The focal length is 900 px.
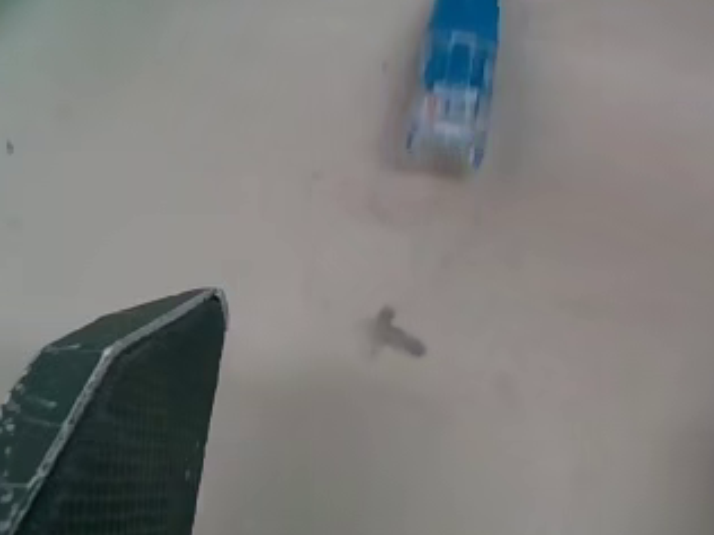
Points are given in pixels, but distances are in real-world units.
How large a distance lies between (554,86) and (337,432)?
0.063 m

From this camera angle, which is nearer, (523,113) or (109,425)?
(109,425)

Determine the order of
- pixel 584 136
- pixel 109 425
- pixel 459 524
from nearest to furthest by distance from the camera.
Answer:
pixel 109 425, pixel 459 524, pixel 584 136

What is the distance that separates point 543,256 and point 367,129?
34 millimetres

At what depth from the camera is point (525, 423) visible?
109 millimetres

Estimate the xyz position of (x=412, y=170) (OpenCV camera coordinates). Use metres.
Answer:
(0.008, -0.014, 0.131)

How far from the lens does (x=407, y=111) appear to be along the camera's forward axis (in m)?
0.136

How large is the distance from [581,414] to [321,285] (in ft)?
0.127

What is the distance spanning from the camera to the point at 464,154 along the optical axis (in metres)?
0.128

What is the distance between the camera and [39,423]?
6.9 centimetres

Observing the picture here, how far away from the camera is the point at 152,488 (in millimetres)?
80

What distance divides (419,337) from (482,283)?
12mm

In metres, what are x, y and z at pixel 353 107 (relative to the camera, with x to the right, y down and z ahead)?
(0.000, -0.025, 0.138)

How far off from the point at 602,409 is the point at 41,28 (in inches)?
4.32

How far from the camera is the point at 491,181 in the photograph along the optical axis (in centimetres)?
12.8

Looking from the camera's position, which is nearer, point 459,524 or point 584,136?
point 459,524

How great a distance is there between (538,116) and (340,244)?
36 mm

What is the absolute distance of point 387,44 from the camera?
14.3 centimetres

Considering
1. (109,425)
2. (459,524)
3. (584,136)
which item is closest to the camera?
(109,425)

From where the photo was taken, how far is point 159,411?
0.082 meters

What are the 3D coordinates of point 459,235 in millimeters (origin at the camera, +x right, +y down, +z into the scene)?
(15, -4, 125)

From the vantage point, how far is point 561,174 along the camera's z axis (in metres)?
0.128
